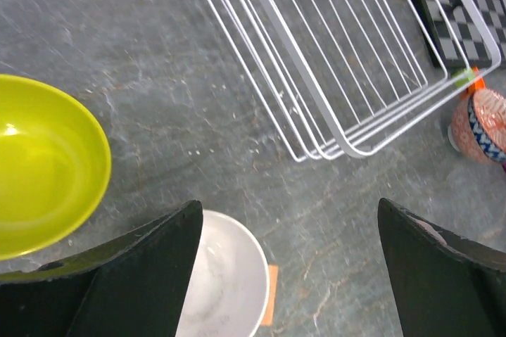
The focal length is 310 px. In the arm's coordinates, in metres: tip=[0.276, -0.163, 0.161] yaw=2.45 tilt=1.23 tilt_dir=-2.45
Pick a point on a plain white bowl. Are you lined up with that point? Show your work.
Plain white bowl: at (224, 281)
Going straight down, the gripper lands at: (228, 228)
Error right in the image: about 0.009 m
Error up in the image: about -0.041 m
Image right, in the arm's axes = (cos(yaw), sin(yaw)) = (cos(2.45), sin(2.45)) = (-0.770, 0.638)
Image up, in the arm's axes = (-sin(yaw), cos(yaw)) = (-0.638, -0.770)
Move = error right * image right + error up * image up = 0.009 * (-0.770, 0.638) + (-0.041) * (-0.638, -0.770) = (0.019, 0.037) m
Goal = tip + move = (0.276, -0.163) + (0.019, 0.037) = (0.295, -0.126) m
Length of the move = sqrt(0.019^2 + 0.037^2) = 0.042 m
Lined up (within 0.02 m)? 0.042 >= 0.02, so no
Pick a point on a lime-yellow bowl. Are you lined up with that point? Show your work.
Lime-yellow bowl: at (39, 160)
Going straight down, the gripper lands at: (228, 228)
Error right in the image: about -0.134 m
Error up in the image: about 0.046 m
Image right, in the arm's axes = (cos(yaw), sin(yaw)) = (cos(2.45), sin(2.45)) = (-0.770, 0.638)
Image up, in the arm's axes = (-sin(yaw), cos(yaw)) = (-0.638, -0.770)
Move = error right * image right + error up * image up = -0.134 * (-0.770, 0.638) + 0.046 * (-0.638, -0.770) = (0.074, -0.121) m
Goal = tip + move = (0.276, -0.163) + (0.074, -0.121) = (0.350, -0.284) m
Length of the move = sqrt(0.074^2 + (-0.121)^2) = 0.142 m
Lined up (within 0.02 m)? 0.142 >= 0.02, so no
